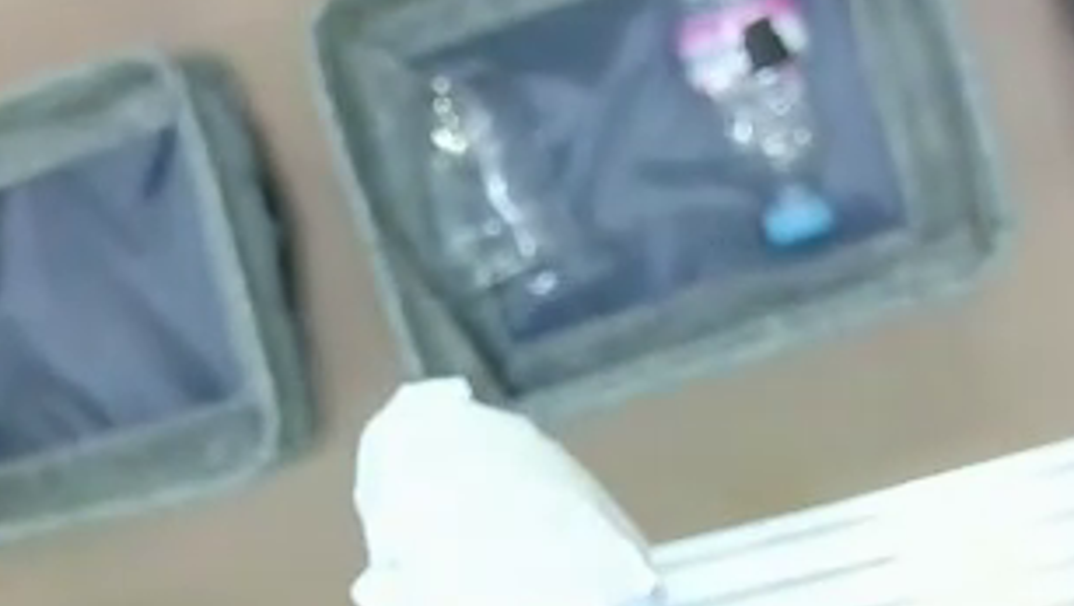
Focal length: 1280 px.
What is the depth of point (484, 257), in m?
0.650
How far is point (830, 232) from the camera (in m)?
0.615
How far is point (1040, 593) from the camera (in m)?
0.765
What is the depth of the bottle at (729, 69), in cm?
59.9
